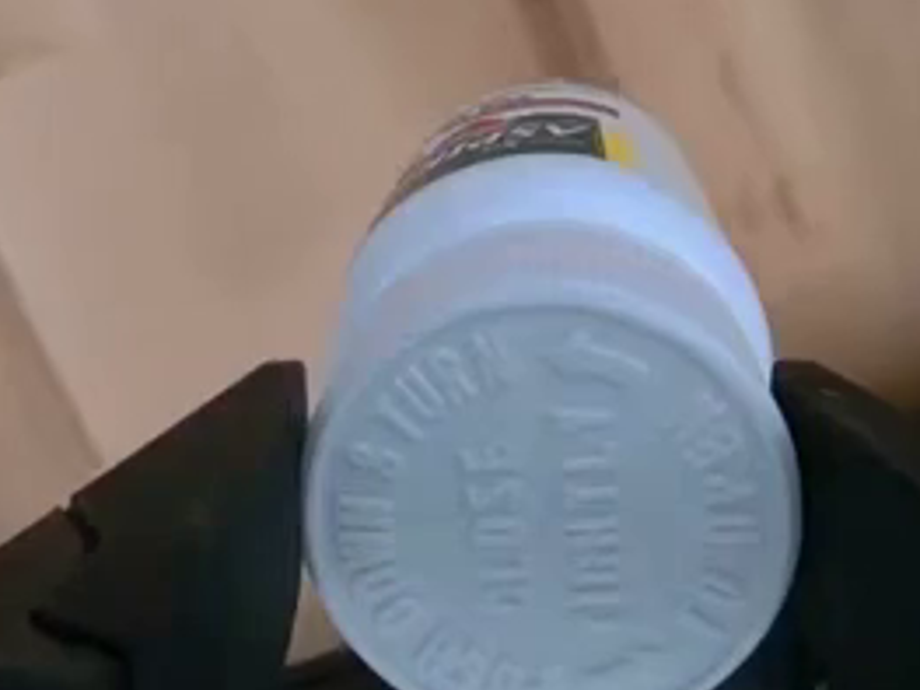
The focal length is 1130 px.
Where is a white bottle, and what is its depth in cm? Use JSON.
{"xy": [547, 460], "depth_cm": 9.1}
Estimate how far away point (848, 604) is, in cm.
8.9
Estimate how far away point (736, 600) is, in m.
0.093
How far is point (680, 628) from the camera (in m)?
0.094
